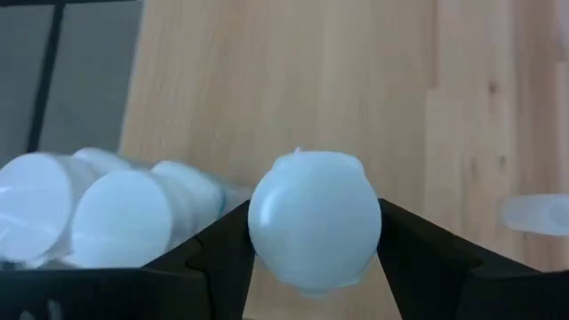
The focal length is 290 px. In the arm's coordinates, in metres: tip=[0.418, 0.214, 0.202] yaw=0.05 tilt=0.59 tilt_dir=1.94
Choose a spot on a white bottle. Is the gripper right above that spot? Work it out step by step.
White bottle: at (316, 223)
Going straight down, the gripper lands at: (314, 213)
Offset right in the picture ≈ 0.004 m
Offset up in the picture ≈ -0.003 m
Picture right, in the arm's axes = (cos(yaw), sin(yaw)) = (cos(0.05), sin(0.05)) = (0.999, 0.050)
Picture up, in the arm's axes = (-sin(yaw), cos(yaw)) = (-0.050, 0.999)
Move = offset right · picture right + offset up · picture up = 0.004 · (0.999, 0.050) + (-0.003) · (-0.050, 0.999) = (0.004, -0.003) m
Goal = tip + move = (0.418, 0.214) + (0.004, -0.003) = (0.422, 0.211) m
Distance to move = √(0.004² + (-0.003)²) = 0.005 m
Lined up (within 0.02 m)? 0.005 < 0.02, so yes
